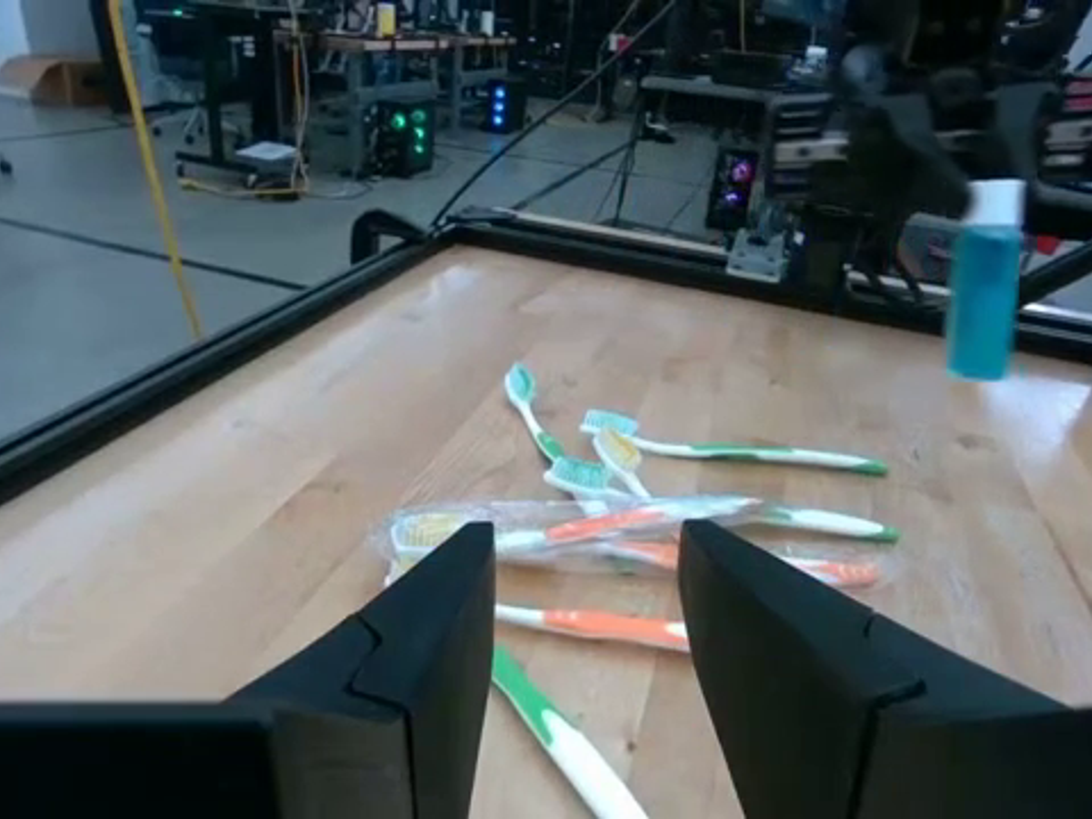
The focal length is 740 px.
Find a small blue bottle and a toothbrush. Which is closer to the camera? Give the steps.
Small blue bottle: pixel (993, 237), depth: about 33.0 cm
Toothbrush: pixel (592, 776), depth: about 23.7 cm
Compare the depths: 23.7 < 33.0
Closer: toothbrush
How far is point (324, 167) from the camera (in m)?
5.007
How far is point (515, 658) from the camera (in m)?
0.285
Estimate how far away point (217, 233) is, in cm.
362.4
